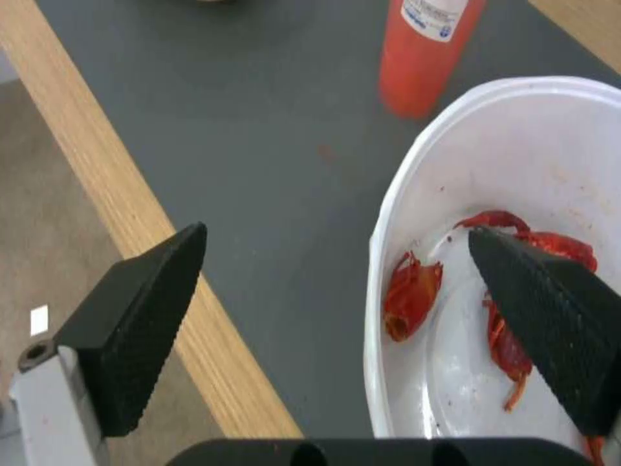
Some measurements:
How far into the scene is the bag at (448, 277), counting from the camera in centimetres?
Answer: no bag in this image
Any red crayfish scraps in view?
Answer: yes
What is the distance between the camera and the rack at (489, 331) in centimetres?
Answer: not in the image
